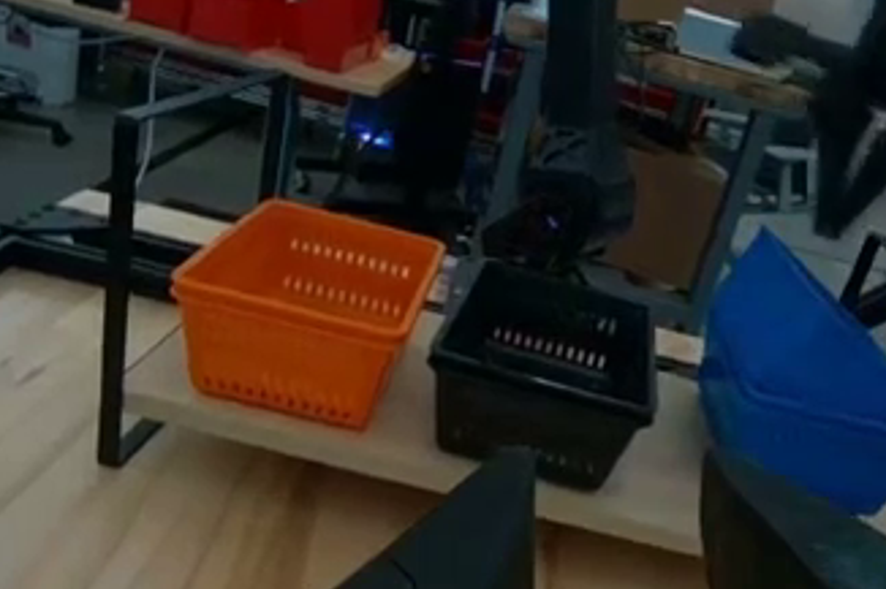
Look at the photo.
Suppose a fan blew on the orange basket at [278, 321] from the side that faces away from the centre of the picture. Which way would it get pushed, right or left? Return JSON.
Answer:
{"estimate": "right"}
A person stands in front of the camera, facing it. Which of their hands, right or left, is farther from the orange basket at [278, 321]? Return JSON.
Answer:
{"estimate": "left"}
